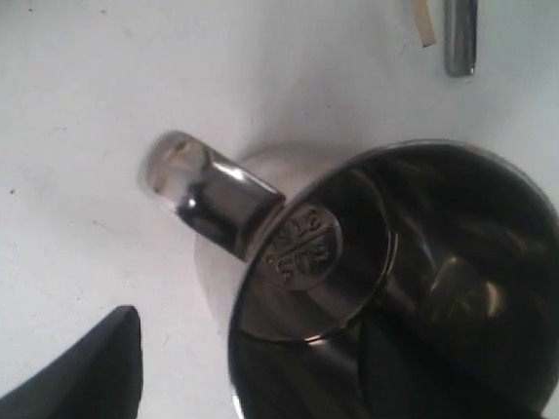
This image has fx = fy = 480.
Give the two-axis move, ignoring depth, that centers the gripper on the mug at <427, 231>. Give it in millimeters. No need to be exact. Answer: 60 millimetres right, 8 millimetres up.
